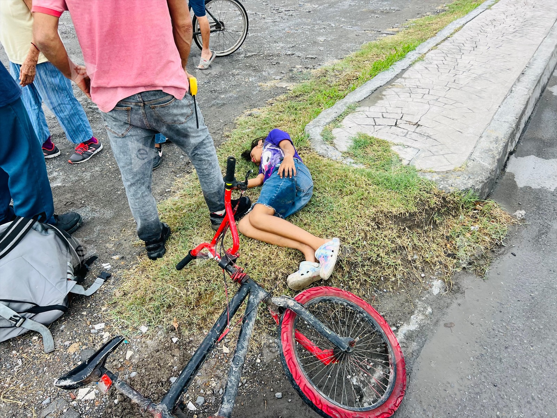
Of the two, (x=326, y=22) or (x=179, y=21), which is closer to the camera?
(x=179, y=21)

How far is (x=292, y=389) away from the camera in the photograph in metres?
1.88

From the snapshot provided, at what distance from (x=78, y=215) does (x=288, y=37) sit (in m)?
5.78

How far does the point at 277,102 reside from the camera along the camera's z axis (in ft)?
15.0

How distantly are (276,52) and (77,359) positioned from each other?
5838 millimetres

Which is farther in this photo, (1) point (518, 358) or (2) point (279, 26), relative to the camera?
(2) point (279, 26)

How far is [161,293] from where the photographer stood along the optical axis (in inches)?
91.0

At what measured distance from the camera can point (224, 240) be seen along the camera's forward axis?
2.68 meters

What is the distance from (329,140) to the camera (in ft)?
11.8

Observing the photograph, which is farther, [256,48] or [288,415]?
[256,48]

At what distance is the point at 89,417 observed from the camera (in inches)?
70.7

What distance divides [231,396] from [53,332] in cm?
139

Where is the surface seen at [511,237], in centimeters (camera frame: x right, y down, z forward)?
(189, 23, 269)

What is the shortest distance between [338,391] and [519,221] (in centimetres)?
216

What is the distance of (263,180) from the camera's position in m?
2.91

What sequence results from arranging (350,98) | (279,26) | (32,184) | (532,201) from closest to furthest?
(32,184), (532,201), (350,98), (279,26)

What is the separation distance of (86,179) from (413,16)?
8.24 metres

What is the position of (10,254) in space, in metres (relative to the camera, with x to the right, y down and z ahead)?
(-1.67, 0.29, 2.08)

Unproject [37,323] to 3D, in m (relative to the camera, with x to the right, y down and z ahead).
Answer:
(-1.50, 0.71, 2.06)

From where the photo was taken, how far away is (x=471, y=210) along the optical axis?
9.41 ft

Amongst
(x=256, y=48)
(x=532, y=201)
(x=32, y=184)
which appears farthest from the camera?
(x=256, y=48)

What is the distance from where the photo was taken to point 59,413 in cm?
180

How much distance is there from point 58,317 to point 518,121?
4696mm
